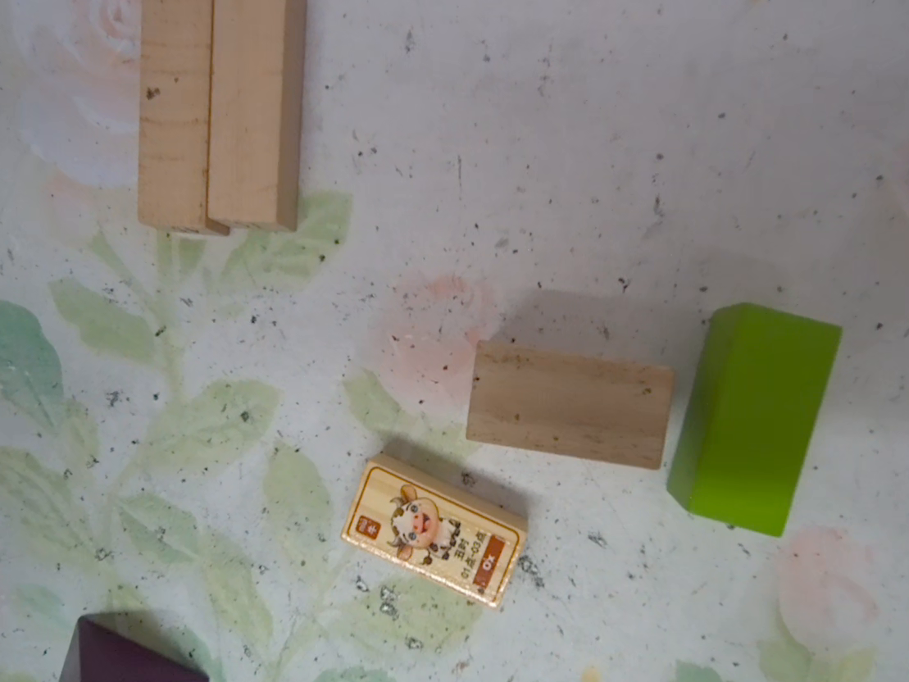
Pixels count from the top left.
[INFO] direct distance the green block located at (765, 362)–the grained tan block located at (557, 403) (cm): 6.1
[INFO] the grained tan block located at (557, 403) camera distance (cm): 16.6
